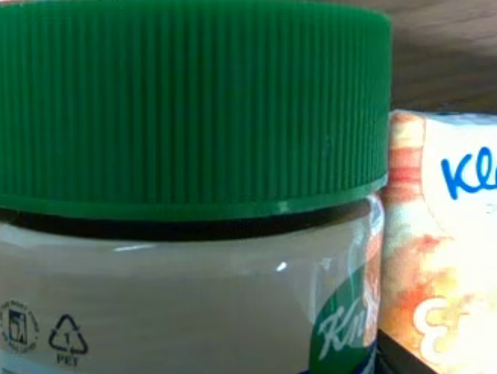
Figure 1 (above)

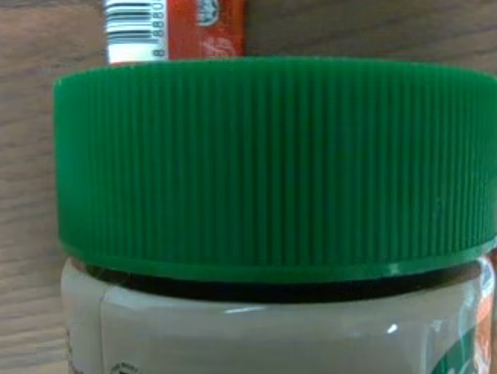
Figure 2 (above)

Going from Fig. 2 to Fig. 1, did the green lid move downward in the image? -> no
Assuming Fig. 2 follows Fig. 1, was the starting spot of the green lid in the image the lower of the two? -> no
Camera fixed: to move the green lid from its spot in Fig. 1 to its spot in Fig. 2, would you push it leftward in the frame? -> no
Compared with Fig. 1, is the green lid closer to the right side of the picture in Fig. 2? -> yes
